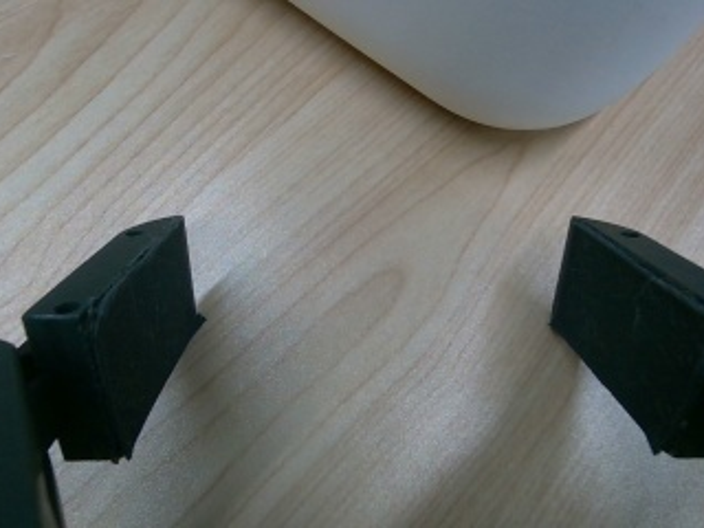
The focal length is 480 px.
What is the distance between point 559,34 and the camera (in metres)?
0.093

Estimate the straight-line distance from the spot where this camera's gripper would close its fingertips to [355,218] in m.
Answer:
0.010

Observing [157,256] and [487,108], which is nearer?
[157,256]

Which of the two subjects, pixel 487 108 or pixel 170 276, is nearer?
pixel 170 276

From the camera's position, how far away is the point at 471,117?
0.121m

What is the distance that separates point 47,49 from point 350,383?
12.6 centimetres

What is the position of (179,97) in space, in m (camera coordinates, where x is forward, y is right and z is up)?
(0.128, -0.047, 0.045)

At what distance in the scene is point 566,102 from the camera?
10.9cm

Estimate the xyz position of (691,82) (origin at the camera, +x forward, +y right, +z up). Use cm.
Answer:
(13.6, 9.7, 5.2)

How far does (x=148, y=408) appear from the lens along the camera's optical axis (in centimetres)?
7.4

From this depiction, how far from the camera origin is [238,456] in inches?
3.69

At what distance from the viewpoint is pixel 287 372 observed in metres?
0.101

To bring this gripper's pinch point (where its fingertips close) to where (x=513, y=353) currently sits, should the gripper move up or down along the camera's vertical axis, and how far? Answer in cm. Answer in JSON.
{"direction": "down", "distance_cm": 2.4}

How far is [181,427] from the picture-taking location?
0.095 metres

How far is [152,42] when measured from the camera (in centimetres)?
13.5

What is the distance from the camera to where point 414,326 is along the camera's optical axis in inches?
4.15

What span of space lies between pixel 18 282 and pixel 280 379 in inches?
2.51

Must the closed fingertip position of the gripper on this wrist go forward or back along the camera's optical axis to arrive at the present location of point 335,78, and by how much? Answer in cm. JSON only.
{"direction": "forward", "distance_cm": 2.5}

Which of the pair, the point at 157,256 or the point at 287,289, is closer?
the point at 157,256

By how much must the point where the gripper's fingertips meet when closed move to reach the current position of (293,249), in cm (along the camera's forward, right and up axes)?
(0.4, -1.7, -0.1)

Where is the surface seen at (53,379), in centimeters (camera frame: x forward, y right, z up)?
(6.3, -4.0, -1.5)

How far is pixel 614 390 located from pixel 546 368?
0.081ft

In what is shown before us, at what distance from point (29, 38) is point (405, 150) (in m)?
0.113

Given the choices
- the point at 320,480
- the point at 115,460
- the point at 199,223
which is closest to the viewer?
the point at 115,460

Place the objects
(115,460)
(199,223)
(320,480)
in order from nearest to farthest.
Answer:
1. (115,460)
2. (320,480)
3. (199,223)

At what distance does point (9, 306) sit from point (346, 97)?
96 millimetres

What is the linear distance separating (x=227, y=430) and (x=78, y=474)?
0.030m
